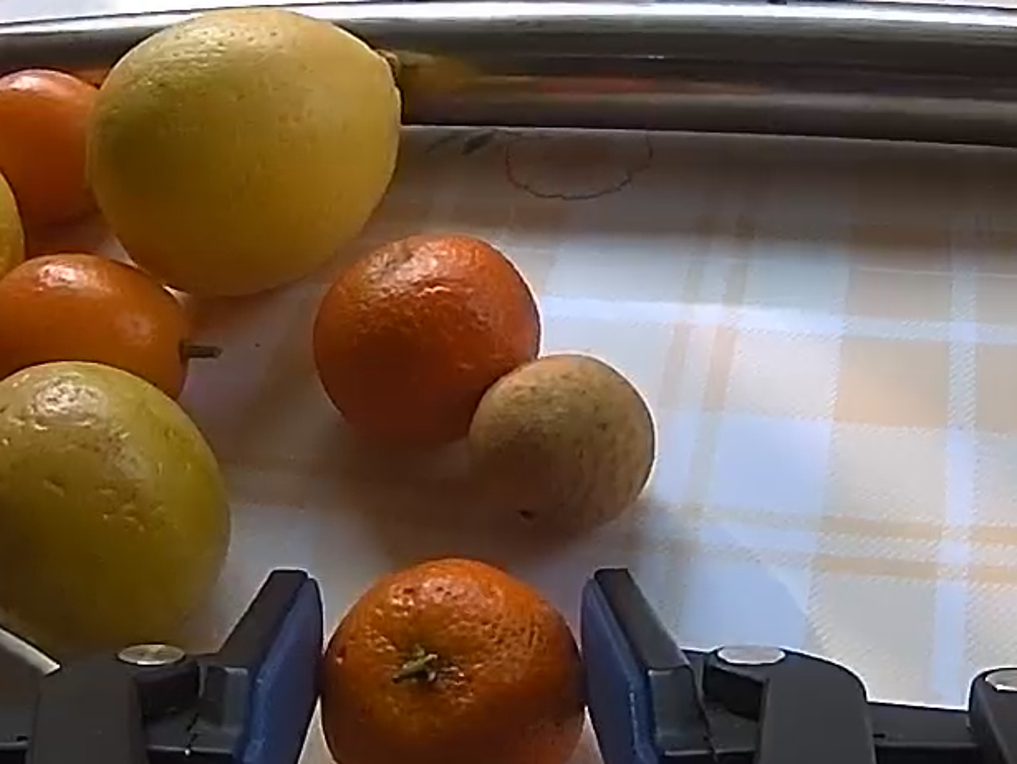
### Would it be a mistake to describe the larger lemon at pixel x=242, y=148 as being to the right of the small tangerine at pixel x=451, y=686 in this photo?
Yes.

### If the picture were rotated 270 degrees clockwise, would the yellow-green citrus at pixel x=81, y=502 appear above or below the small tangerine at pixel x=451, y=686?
Below.

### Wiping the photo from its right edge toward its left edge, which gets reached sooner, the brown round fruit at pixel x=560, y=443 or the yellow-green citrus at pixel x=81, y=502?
The brown round fruit.

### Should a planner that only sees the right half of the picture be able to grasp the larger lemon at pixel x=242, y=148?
No.

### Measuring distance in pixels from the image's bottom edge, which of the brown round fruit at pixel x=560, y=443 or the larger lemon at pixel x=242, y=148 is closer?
The brown round fruit.

